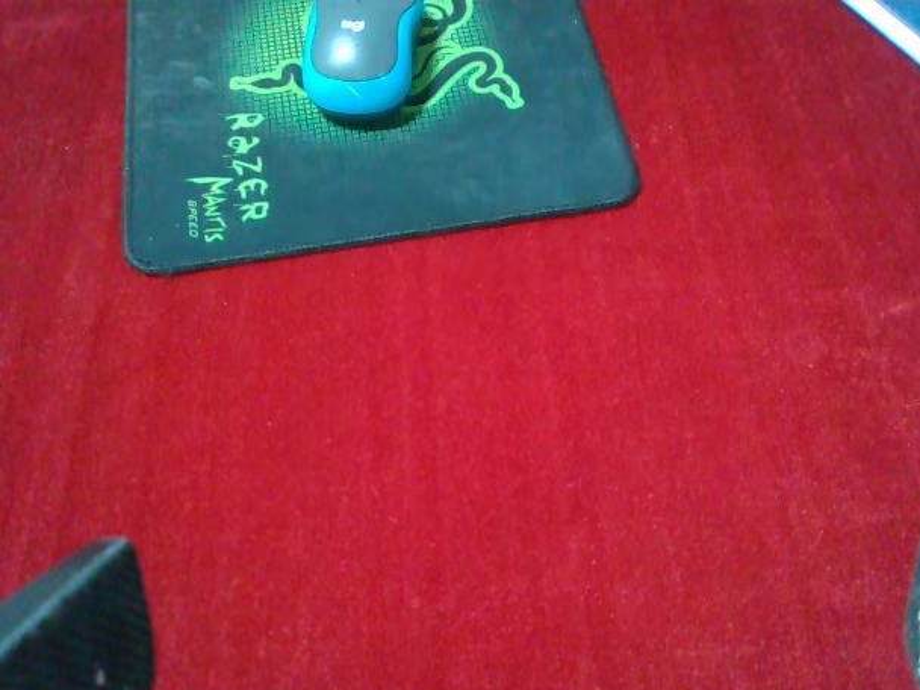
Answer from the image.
How far above or below the gripper's pointing line does the mouse sit in the in-hand camera? I need it in inches. Return JSON. Count down as positive.
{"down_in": -1.8}
From the jaws, how far left or right is the mouse? I need it in inches. Return JSON. Use signs: + is right.
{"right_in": -2.6}
From the fingertips, how far forward (along the gripper axis) is the mouse? I need it in inches. Return JSON.
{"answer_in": 14.8}
